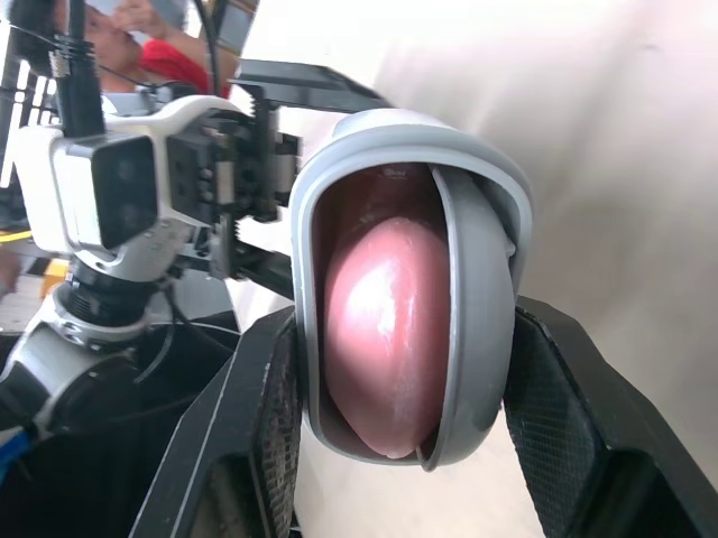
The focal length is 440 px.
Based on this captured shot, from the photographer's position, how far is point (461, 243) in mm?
62

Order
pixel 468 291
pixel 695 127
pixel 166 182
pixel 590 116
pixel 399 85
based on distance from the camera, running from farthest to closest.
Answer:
pixel 399 85 > pixel 166 182 > pixel 590 116 > pixel 695 127 > pixel 468 291

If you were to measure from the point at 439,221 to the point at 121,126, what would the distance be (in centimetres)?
15.2

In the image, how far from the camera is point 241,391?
0.204ft

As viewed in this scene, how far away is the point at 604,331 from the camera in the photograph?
11.7 centimetres

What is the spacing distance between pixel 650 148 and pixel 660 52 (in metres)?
0.028

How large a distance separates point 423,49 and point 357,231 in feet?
0.638

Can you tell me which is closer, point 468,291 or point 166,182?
point 468,291

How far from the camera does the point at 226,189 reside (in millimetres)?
191

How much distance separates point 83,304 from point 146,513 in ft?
0.887

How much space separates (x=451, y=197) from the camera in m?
0.065

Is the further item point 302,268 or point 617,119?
point 617,119

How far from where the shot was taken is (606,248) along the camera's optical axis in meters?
0.122

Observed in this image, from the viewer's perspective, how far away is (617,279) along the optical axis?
11.7 centimetres

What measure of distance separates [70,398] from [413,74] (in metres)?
0.292

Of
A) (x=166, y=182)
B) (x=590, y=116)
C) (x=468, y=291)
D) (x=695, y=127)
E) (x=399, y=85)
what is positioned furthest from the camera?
(x=399, y=85)

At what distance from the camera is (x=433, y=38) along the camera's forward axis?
0.735 feet

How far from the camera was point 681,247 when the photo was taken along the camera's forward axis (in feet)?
0.346

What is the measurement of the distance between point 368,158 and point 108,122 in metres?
0.149

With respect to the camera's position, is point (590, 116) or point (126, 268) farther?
point (126, 268)

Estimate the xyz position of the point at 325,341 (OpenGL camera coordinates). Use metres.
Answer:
(-0.006, -0.012, -0.073)

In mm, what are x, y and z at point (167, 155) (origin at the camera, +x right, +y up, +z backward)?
(-81, 48, -183)

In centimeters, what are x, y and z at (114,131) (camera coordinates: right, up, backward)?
(-9.4, 5.3, -16.5)
